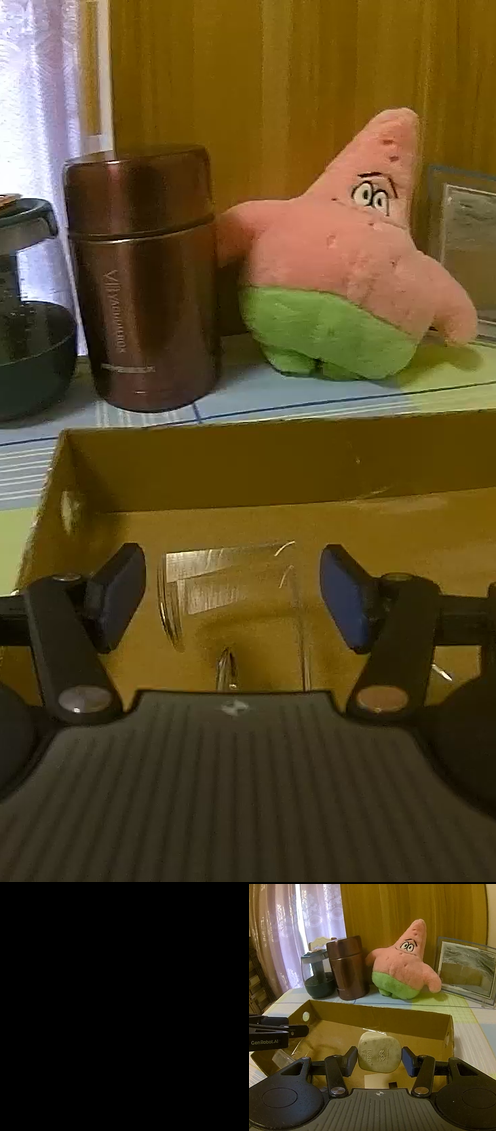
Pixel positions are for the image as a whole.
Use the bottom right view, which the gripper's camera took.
Operator: Find how much deeper the spot at <465, 982> is than the white fused plug at <379, 1055> in this image. No need to be exact.
Robot: About 23 centimeters
Operator: Answer this for the image: the spot at <356, 932> closer to the camera than the open cardboard box at <384, 1019>? Answer yes or no.
Robot: No
Operator: How far does the camera sit from the spot at <274, 977>? No need to be exact.
Robot: About 161 centimeters
Operator: How far does the camera sit from the spot at <466, 1040>? No need to be exact.
Robot: About 24 centimeters
Operator: For the log: distance between the white fused plug at <379, 1055> and the spot at <466, 1040>? No need to be exact.
Robot: About 22 centimeters
Operator: Guess how far the spot at <345, 939> is from the lens. No need to be exact.
Robot: About 37 centimeters
Operator: camera to the spot at <418, 943> distance pls
No need to be exact.
Robot: About 36 centimeters
Operator: Depth of the spot at <412, 1029> from the viewer? No need to be exact.
Robot: About 27 centimeters
